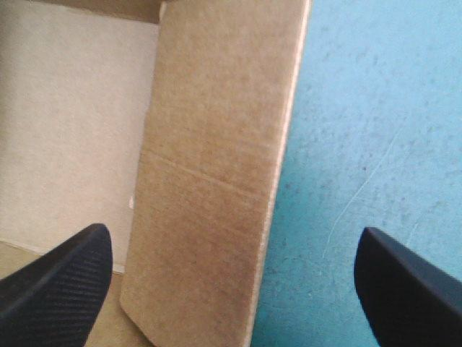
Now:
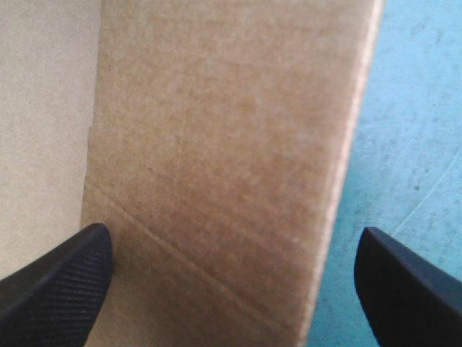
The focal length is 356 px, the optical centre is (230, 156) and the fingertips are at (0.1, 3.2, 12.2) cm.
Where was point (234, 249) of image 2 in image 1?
[237, 161]
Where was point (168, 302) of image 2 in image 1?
[197, 208]
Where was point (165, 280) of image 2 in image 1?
[195, 195]
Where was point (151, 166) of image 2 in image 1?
[188, 126]
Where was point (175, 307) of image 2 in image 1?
[202, 209]
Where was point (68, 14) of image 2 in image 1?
[135, 40]
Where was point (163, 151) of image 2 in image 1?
[196, 115]
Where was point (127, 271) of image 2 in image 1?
[169, 199]
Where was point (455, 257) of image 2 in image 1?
[394, 221]
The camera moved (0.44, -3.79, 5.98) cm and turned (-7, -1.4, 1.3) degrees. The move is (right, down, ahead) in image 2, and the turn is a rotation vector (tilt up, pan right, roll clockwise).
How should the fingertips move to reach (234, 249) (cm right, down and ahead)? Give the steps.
Same point in image 1: (237, 161)
Lens distortion: small
Without the rotation = (237, 161) rotated by (7, 1.4, -1.3) degrees = (245, 117)
Disparity in y = 117 - 249 = -132 px
Pixels from centre = 117 - 156 = -39 px
Depth = (focal length * move down - pixels from centre * move ahead) / disparity = (356 * (-3.79) - (-39) * 5.98) / (-132) = (-1349.24 - (-233.22)) / (-132) = -1116.02 / (-132) = 8.5 cm
Right of the camera = (x - centre x) * depth / focal length = (234 - 230) * 8.5 / 356 = 0.1 cm
Down from the camera = (y - centre y) * depth / focal length = (249 - 156) * 8.5 / 356 = 2.2 cm
Offset = (right, down, depth) - fingertips = (0.1, 2.2, 8.5) - (0.1, 3.2, 12.2) = (0.0, -1.0, -3.7) cm
Is that point where the fingertips would close? no
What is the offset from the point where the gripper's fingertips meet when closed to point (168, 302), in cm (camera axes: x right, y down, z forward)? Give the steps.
Same point in image 1: (197, 208)
Lens distortion: small
Without the rotation = (197, 208) rotated by (7, 1.4, -1.3) degrees = (207, 165)
Disparity in y = 165 - 302 = -137 px
Pixels from centre = 165 - 156 = 9 px
Depth = (focal length * move down - pixels from centre * move ahead) / disparity = (356 * (-3.79) - 9 * 5.98) / (-137) = (-1349.24 - 53.82) / (-137) = -1403.06 / (-137) = 10.2 cm
Right of the camera = (x - centre x) * depth / focal length = (168 - 230) * 10.2 / 356 = -1.8 cm
Down from the camera = (y - centre y) * depth / focal length = (302 - 156) * 10.2 / 356 = 4.2 cm
Offset = (right, down, depth) - fingertips = (-1.8, 4.2, 10.2) - (0.1, 3.2, 12.2) = (-1.9, 1.0, -2.0) cm
Is that point where the fingertips would close? yes
